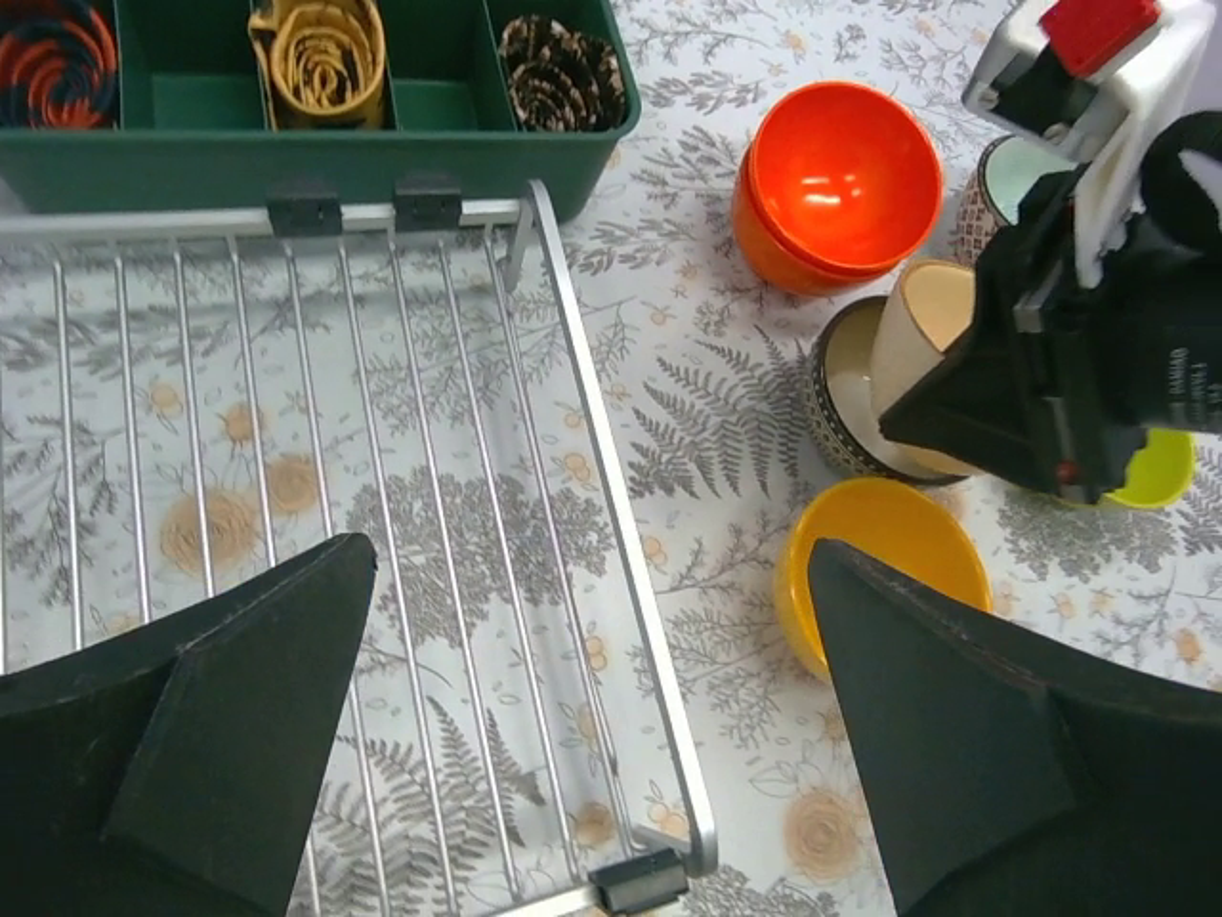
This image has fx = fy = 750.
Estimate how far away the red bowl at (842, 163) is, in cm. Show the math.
Physical span ≈ 11.1 cm
Edges: (759, 134), (935, 222)
Apparent span = √((935 - 759)² + (222 - 134)²) = 197 px
Distance = focal length × physical span / apparent span = 750 × 11.1 / 197 = 42.3 cm
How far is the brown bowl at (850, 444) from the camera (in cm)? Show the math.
Physical span ≈ 9.1 cm
Edges: (830, 323), (898, 481)
Apparent span = √((898 - 830)² + (481 - 323)²) = 172 px
Distance = focal length × physical span / apparent span = 750 × 9.1 / 172 = 39.7 cm
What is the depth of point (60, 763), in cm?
6.6
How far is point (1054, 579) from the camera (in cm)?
45.6
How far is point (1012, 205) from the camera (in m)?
0.482
